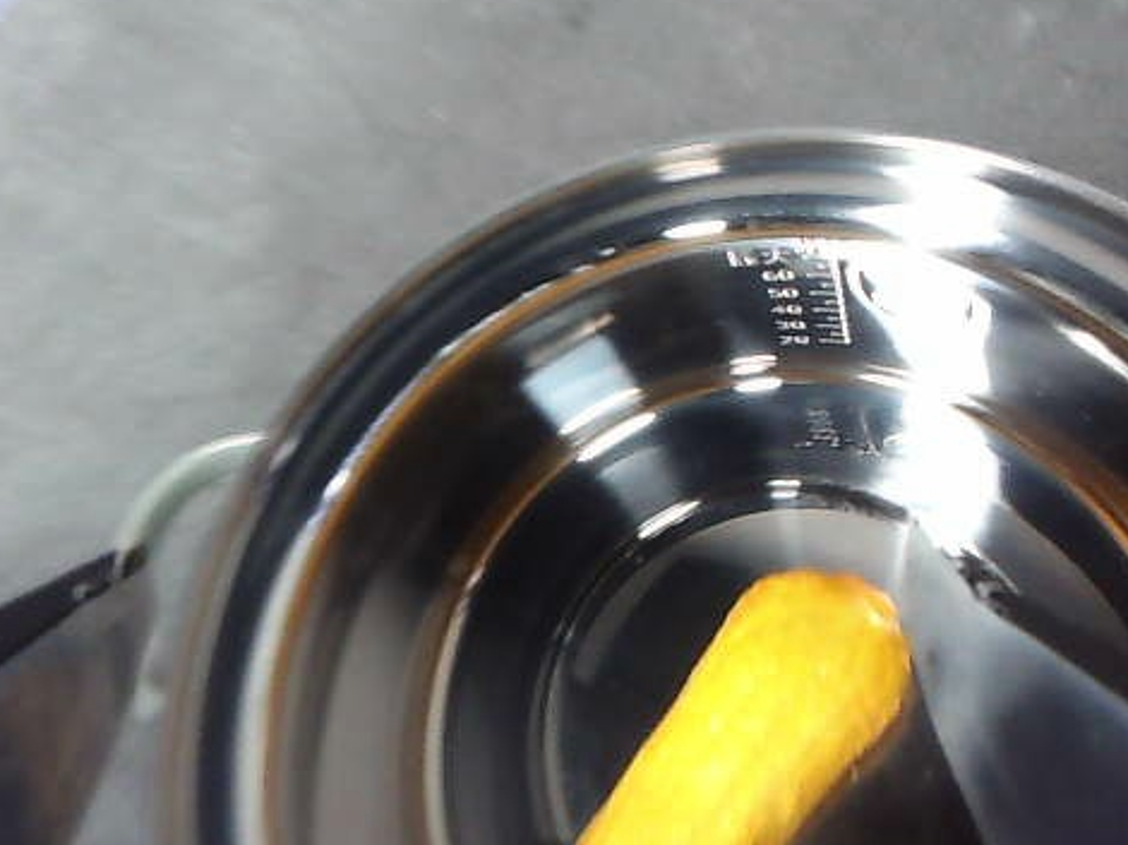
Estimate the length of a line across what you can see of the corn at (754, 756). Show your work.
Physical span ≈ 3.8 cm
Endpoints: (679, 695), (818, 808)
Span in the image = √((818 − 679)² + (808 − 695)²) = 179 px
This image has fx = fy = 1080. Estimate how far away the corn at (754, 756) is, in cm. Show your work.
Distance from the camera = focal length × physical span / span in the image = 1080 × 3.8 / 179 = 22.9 cm
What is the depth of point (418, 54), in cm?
48.2
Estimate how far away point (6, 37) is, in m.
0.585
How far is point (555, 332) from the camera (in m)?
0.262
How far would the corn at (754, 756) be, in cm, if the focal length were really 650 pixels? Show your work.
Distance from the camera = focal length × physical span / span in the image = 650 × 3.8 / 179 = 13.8 cm
